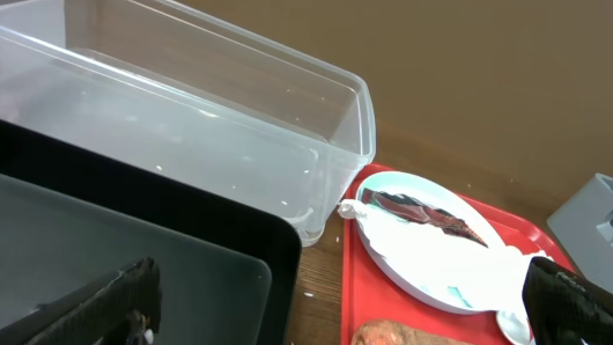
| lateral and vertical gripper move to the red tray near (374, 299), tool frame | right: 1.0 inches, then down: 7.2 inches |
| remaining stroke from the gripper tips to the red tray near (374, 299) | 6.0 inches |
